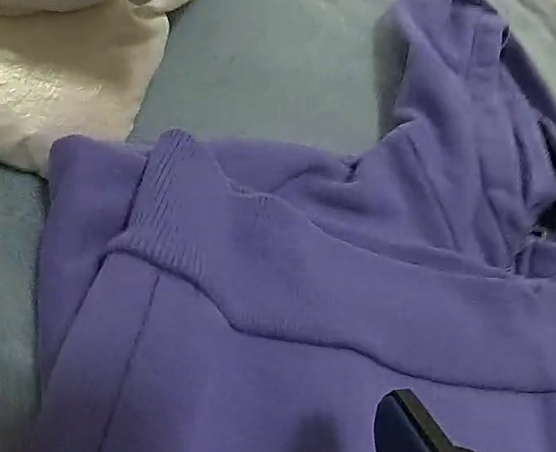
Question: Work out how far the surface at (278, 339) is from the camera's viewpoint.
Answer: Estimated at 158 millimeters.

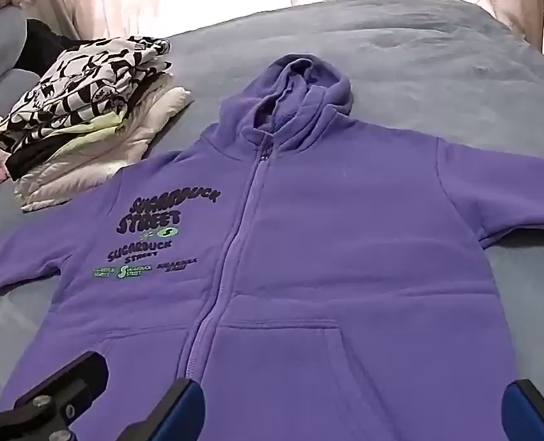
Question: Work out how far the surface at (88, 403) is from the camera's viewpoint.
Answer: Estimated at 133 millimeters.

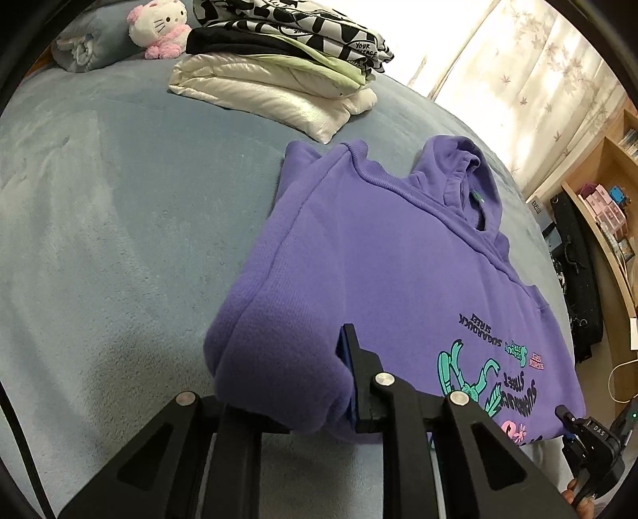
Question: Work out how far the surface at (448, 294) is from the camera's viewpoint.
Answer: Estimated at 190 millimeters.

